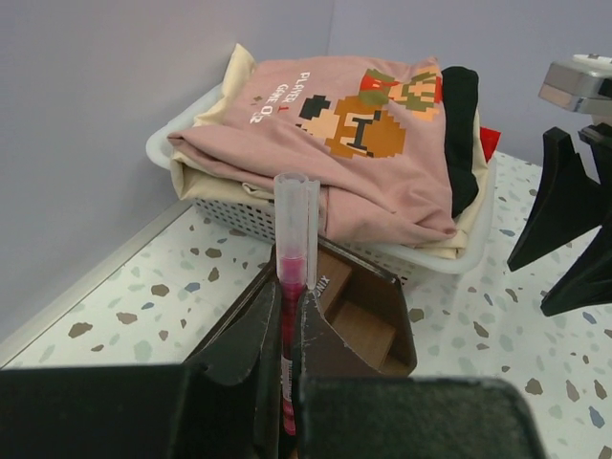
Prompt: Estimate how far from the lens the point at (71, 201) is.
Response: 0.355 m

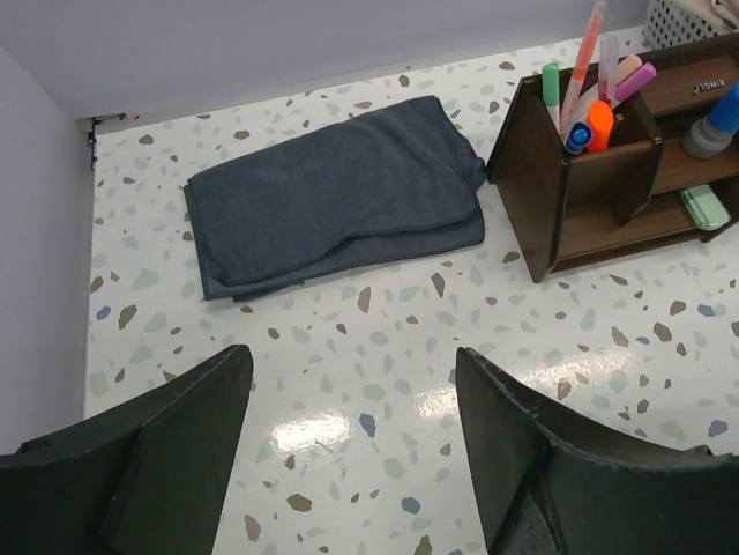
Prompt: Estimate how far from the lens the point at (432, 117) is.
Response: 0.507 m

